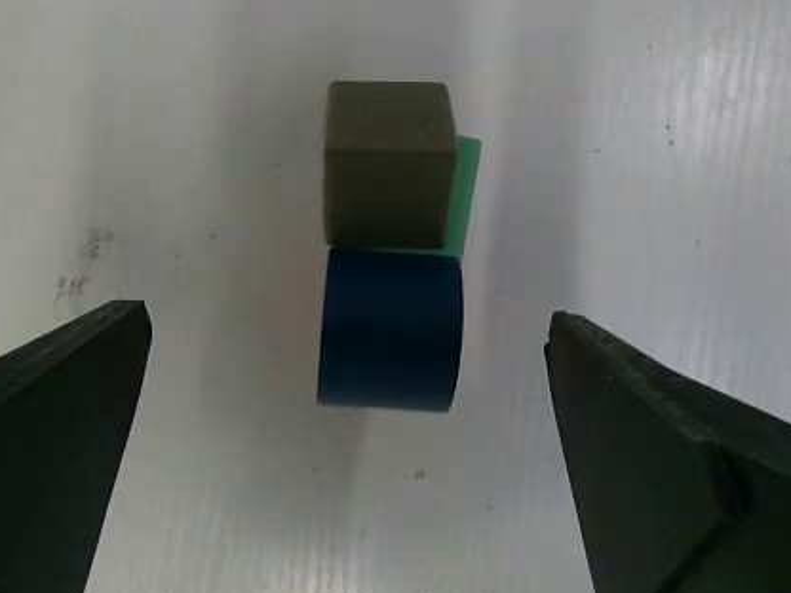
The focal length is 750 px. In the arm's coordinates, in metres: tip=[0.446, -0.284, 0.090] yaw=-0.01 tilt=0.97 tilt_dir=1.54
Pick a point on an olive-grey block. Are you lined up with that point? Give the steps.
Olive-grey block: pixel (392, 133)
Spot straight below the gripper: (343, 328)
Gap right in the image ≈ 0.010 m
Gap up in the image ≈ 0.042 m
Image right, in the arm's axes = (cos(yaw), sin(yaw)) = (cos(-0.01), sin(-0.01)) = (1.000, -0.010)
Image up, in the arm's axes = (-sin(yaw), cos(yaw)) = (0.010, 1.000)
Move = gap right × image right + gap up × image up = 0.010 × (1.000, -0.010) + 0.042 × (0.010, 1.000) = (0.010, 0.042) m
Target = tip + move = (0.446, -0.284) + (0.010, 0.042) = (0.456, -0.242) m
Length of the move = √(0.010² + 0.042²) = 0.043 m
Lined up (within 0.02 m)? 0.043 ≥ 0.02, so no
